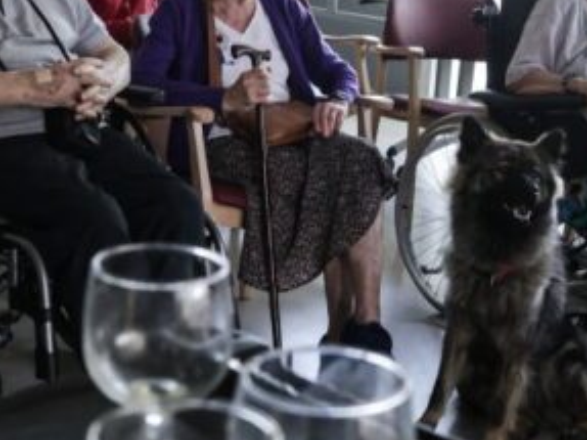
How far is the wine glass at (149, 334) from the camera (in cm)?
83.3
